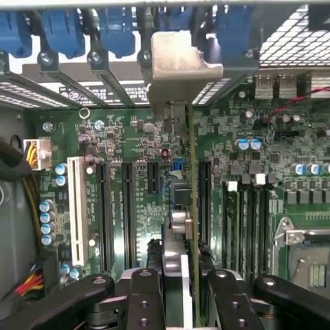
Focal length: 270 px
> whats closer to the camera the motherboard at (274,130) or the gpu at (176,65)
The gpu
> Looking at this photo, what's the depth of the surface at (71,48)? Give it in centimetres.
9.9 cm
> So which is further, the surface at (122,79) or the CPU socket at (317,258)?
The CPU socket at (317,258)
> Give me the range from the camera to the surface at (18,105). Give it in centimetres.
18.5 cm
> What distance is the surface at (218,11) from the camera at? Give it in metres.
0.094 m
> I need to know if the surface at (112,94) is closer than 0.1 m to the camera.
No
